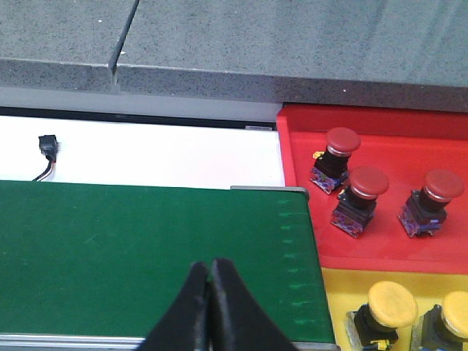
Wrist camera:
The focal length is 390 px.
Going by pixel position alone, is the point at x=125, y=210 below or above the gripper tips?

In the image, the point at x=125, y=210 is above the gripper tips.

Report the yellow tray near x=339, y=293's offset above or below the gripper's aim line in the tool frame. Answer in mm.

Move 168 millimeters down.

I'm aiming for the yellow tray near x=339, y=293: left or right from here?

Pretty sure it's right.

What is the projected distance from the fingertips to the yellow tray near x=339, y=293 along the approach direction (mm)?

Estimated 233 millimeters.

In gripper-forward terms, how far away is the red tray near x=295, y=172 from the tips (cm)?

The red tray near x=295, y=172: 37.9 centimeters.

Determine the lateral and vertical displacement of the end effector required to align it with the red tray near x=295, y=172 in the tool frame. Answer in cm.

Move 10.5 centimeters to the right and 9.2 centimeters down.

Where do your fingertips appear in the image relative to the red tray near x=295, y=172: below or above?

In the image, the fingertips are below the red tray near x=295, y=172.

